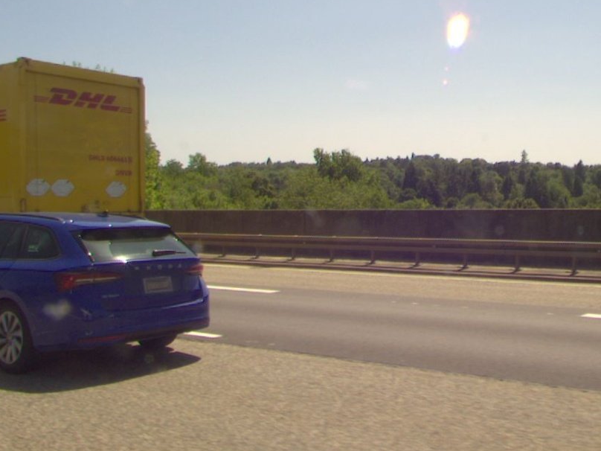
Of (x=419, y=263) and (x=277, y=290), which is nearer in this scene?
(x=277, y=290)

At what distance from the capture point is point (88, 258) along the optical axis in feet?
22.6

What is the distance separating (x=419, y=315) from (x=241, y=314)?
2592mm

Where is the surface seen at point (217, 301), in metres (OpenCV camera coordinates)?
(-0.79, 0.71, 7.50)

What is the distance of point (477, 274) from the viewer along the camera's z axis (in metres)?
15.6

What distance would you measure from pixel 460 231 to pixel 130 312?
12.3 metres

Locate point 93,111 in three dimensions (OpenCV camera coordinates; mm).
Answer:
(-3797, -2065, 14480)

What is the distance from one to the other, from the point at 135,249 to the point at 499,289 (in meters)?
8.48

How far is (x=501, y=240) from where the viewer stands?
17.0 metres

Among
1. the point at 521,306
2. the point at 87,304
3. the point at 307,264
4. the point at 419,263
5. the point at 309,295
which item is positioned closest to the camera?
the point at 87,304

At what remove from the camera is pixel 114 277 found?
674 cm

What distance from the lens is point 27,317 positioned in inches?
282

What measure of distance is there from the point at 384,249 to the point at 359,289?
395 cm

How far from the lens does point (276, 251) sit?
21895 mm

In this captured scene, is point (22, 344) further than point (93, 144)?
No

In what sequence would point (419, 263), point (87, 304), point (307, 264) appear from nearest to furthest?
1. point (87, 304)
2. point (419, 263)
3. point (307, 264)

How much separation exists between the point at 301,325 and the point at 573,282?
6911 mm

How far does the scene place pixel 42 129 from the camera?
13.8 metres

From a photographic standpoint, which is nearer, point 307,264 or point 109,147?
point 109,147

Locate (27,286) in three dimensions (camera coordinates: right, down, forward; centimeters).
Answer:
(-242, 52, 714)

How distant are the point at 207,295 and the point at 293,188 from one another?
57761 millimetres

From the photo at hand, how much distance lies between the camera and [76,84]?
1423 cm

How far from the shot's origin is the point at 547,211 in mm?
16198
